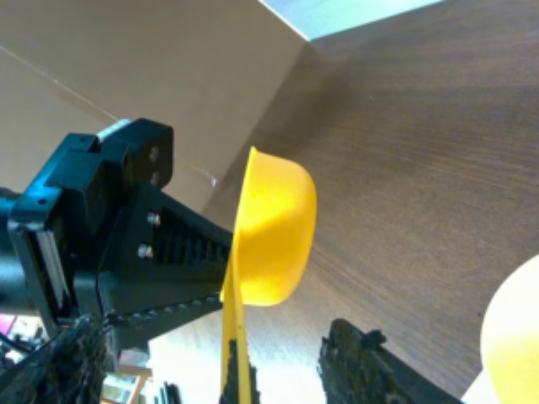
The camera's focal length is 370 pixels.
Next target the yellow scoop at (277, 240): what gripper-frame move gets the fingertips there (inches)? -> 1 inch to the right; 0 inches up; 2 inches forward
